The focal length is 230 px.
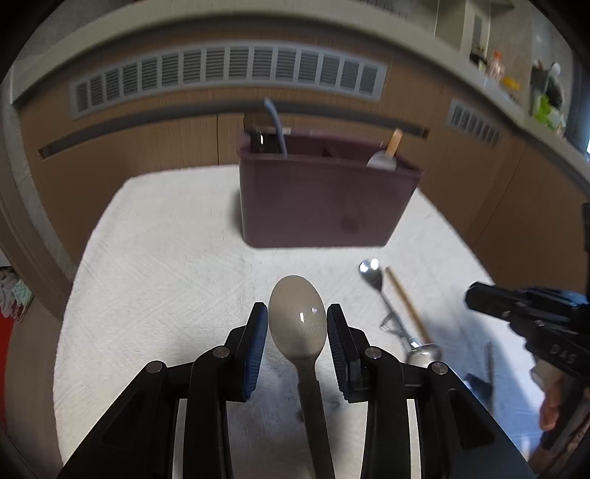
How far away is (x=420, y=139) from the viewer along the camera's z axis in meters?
0.414

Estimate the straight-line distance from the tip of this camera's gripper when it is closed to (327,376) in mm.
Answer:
73

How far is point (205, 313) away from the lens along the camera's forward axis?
0.180m

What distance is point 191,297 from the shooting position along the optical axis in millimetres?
188

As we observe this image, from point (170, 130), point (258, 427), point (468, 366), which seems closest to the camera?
point (258, 427)

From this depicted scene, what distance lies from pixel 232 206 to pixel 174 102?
0.718 ft

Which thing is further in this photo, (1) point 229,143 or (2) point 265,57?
(1) point 229,143

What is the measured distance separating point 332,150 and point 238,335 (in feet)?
0.737

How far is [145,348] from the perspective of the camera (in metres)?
0.145

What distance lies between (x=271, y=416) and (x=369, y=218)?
207 millimetres

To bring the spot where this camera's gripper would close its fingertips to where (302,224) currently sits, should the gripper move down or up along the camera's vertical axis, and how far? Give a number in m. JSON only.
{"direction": "up", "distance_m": 0.060}

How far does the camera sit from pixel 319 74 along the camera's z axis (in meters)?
0.296

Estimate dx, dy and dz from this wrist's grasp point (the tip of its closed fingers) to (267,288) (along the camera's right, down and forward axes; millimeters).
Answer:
(-26, 2, 78)

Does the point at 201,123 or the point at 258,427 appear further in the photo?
the point at 201,123

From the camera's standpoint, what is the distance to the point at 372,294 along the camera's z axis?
21.7 centimetres

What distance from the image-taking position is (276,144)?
0.729 ft

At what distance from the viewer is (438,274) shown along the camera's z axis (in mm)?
248

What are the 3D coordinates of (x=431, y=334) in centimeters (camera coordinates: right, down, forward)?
(13.7, 8.6, 18.7)

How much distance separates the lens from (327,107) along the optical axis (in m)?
0.345

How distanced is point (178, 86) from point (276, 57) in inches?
6.44

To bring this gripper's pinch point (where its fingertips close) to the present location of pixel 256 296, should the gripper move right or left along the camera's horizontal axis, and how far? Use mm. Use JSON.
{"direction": "left", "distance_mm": 35}

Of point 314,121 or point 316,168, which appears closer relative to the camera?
point 316,168

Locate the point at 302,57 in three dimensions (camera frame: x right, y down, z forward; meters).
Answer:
(0.012, -0.310, 0.270)

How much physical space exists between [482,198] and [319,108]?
0.682 meters

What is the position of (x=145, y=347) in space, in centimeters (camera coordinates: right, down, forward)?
(-12.5, 8.2, 14.5)

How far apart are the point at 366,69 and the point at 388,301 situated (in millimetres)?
383

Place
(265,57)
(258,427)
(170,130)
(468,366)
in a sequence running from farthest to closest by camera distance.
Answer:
(170,130), (265,57), (468,366), (258,427)
